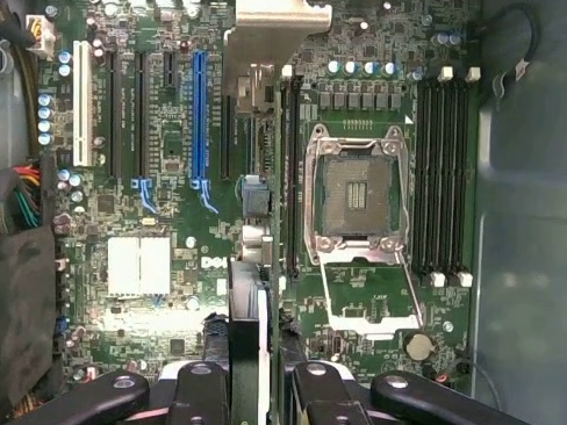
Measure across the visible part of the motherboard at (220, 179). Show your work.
True span ≈ 30.2 cm
Edge pixels: (59, 181), (473, 176)
Apparent span = √((473 - 59)² + (181 - 176)²) = 414 px
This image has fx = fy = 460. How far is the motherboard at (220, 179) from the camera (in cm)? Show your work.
Depth = focal length × true span / apparent span = 460 × 30.2 / 414 = 33.6 cm
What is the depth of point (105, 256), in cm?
33.2
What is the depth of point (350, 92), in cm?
33.1
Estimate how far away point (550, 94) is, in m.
0.27
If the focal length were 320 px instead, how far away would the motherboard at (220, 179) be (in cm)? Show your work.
Depth = focal length × true span / apparent span = 320 × 30.2 / 414 = 23.3 cm
